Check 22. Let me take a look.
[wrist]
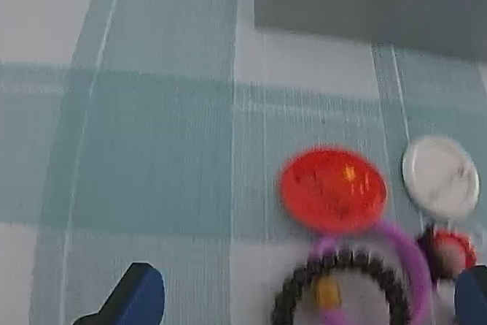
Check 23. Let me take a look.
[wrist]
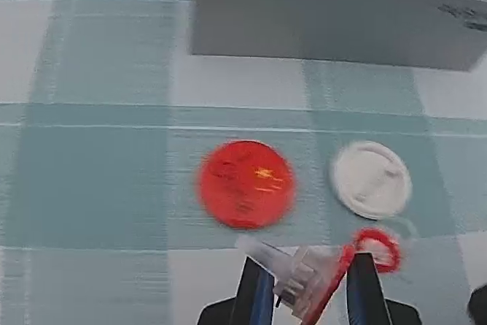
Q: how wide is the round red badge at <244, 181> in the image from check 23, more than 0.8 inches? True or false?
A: True.
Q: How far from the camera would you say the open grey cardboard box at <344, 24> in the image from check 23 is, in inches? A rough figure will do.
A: The depth is 9 inches.
